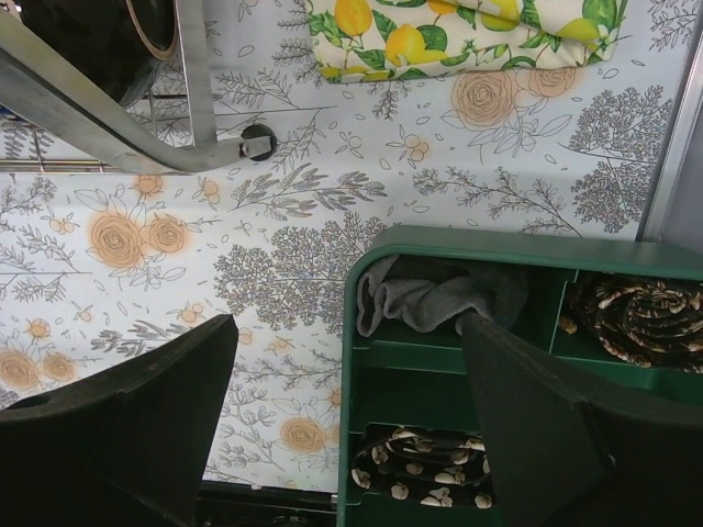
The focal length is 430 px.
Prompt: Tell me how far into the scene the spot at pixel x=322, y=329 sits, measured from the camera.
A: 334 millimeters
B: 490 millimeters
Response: A

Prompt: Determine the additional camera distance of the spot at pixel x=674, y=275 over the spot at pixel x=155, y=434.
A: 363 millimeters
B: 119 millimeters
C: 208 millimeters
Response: B

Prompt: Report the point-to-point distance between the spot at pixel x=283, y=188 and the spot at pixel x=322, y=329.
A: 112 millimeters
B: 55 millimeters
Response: A

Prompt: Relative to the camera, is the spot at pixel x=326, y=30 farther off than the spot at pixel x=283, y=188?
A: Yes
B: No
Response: B

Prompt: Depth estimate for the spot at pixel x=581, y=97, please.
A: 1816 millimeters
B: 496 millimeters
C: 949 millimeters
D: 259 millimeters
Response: D

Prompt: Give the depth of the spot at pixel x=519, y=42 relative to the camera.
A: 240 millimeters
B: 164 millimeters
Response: A

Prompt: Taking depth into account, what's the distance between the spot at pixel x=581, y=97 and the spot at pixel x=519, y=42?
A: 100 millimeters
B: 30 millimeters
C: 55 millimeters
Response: C

